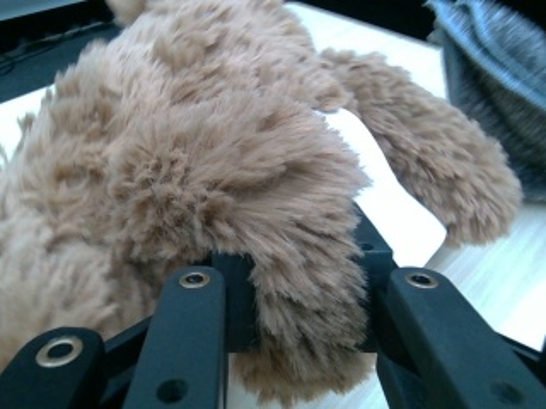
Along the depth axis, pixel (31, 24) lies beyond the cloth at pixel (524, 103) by 60.7 inches.
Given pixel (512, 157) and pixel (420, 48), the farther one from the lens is pixel (420, 48).
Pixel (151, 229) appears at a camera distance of 3.3 inches.
